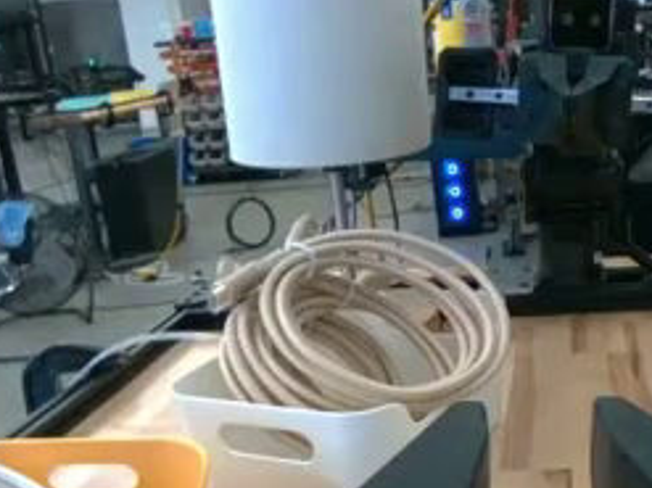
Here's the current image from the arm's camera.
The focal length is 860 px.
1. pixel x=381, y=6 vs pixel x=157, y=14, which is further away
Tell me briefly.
When pixel x=381, y=6 and pixel x=157, y=14 are compared by camera distance, the farther is pixel x=157, y=14.
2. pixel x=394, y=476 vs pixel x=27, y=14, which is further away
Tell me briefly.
When pixel x=394, y=476 and pixel x=27, y=14 are compared by camera distance, the farther is pixel x=27, y=14.
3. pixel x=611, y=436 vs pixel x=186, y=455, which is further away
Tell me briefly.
When pixel x=611, y=436 and pixel x=186, y=455 are compared by camera distance, the farther is pixel x=186, y=455.
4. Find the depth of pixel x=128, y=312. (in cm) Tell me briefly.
In camera coordinates, pixel x=128, y=312 has a depth of 334.6 centimeters.
